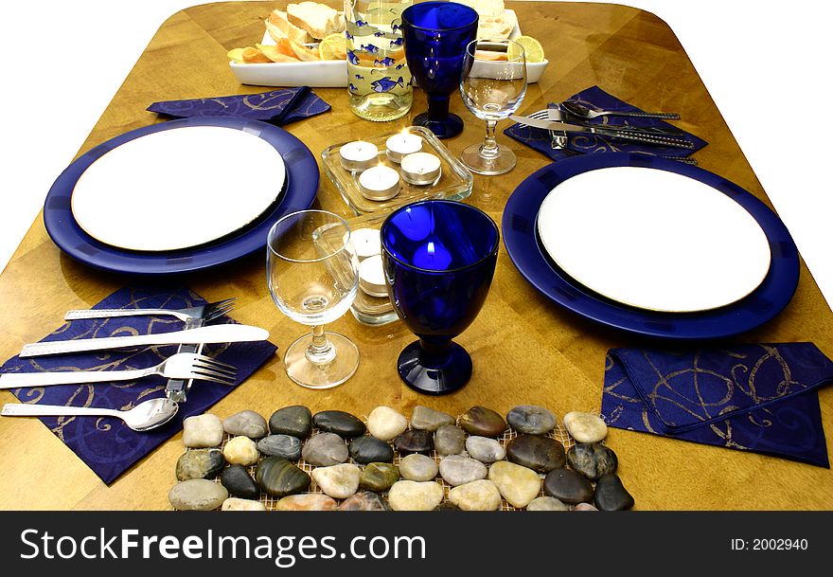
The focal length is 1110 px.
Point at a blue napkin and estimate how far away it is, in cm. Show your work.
Position in the image: (594, 139)
Endpoints: (505, 130), (706, 143)
Span in pixels = √((706 - 505)² + (143 - 130)²) = 201 px
Real span ≈ 24.0 cm
Depth = focal length × real span / span in pixels = 1110 × 24.0 / 201 = 132.5 cm
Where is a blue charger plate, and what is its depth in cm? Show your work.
Position in the image: (641, 317)
Endpoints: (502, 221), (794, 292)
Span in pixels = √((794 - 502)² + (292 - 221)²) = 301 px
Real span ≈ 29.0 cm
Depth = focal length × real span / span in pixels = 1110 × 29.0 / 301 = 106.9 cm
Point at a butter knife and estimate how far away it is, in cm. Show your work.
Position in the image: (150, 339)
Endpoints: (21, 351), (267, 332)
Span in pixels = √((267 - 21)² + (351 - 332)²) = 247 px
Real span ≈ 22.7 cm
Depth = focal length × real span / span in pixels = 1110 × 22.7 / 247 = 102.0 cm
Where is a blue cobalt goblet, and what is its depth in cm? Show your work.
Position in the image: (438, 285)
Endpoints: (433, 393), (440, 200)
Span in pixels = √((440 - 433)² + (393 - 200)²) = 193 px
Real span ≈ 17.0 cm
Depth = focal length × real span / span in pixels = 1110 × 17.0 / 193 = 97.8 cm
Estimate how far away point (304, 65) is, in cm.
140.0
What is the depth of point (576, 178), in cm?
118.5
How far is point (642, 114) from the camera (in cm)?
135.4
